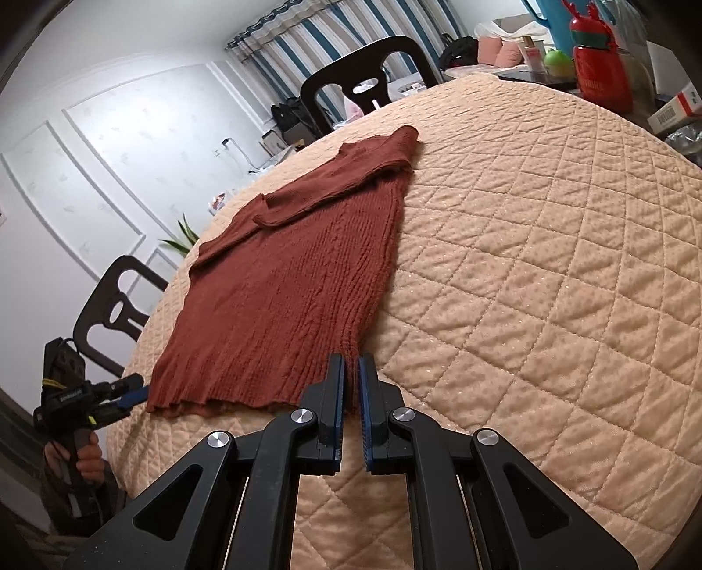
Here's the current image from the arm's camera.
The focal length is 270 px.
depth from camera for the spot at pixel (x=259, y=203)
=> 0.415 metres.
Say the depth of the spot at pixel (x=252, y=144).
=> 2.687 metres.
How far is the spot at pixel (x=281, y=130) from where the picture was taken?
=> 3.277 metres.
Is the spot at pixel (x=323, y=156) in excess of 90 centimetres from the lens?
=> Nope.
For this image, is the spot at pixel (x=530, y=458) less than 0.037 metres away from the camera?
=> Nope.
